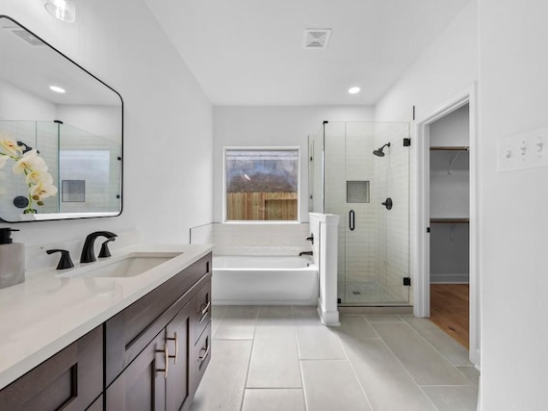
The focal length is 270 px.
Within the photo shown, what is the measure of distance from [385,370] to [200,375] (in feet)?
4.12

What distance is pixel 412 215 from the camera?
2.87 metres

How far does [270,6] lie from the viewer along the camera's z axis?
2.03 meters

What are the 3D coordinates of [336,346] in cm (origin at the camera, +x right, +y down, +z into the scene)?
(51, 115, 223)

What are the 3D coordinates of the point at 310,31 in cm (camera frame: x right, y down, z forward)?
(31, -147, 230)

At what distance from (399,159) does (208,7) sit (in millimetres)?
2349

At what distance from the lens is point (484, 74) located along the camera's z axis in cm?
115

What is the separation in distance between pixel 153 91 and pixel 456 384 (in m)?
2.98

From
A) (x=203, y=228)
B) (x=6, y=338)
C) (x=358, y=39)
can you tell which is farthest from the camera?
(x=203, y=228)

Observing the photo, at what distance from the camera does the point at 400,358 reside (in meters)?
2.05

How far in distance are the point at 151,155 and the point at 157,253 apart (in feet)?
3.02

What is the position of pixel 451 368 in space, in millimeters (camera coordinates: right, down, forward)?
(1255, 1153, 1921)

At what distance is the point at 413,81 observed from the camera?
2.83 metres

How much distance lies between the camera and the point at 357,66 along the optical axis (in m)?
2.92

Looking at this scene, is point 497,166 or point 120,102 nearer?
point 497,166

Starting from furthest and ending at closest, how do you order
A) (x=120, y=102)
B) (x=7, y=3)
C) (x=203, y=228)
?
(x=203, y=228)
(x=120, y=102)
(x=7, y=3)

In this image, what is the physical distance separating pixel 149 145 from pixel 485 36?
210 centimetres

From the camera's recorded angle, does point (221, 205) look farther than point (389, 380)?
Yes

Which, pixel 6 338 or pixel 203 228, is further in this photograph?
pixel 203 228

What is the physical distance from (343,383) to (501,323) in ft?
3.51

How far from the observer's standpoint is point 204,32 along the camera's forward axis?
2352 mm

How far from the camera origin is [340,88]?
11.2 ft

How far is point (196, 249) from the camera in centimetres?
165
